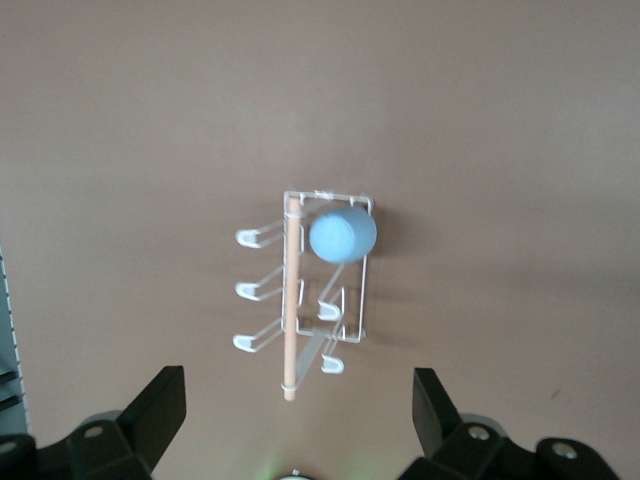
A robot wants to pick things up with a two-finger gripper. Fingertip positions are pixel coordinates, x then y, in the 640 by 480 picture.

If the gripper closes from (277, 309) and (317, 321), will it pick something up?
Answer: Yes

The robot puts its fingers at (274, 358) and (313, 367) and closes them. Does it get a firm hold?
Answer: No

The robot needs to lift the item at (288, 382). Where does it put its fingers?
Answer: [[277, 311], [318, 312]]

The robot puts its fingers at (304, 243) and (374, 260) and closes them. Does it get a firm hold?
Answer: No

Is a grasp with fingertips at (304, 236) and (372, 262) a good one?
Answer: No

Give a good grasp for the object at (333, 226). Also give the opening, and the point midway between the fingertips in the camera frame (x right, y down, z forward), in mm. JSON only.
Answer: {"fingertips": [[330, 202], [347, 266]], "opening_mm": 81, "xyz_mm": [19, -11, 465]}

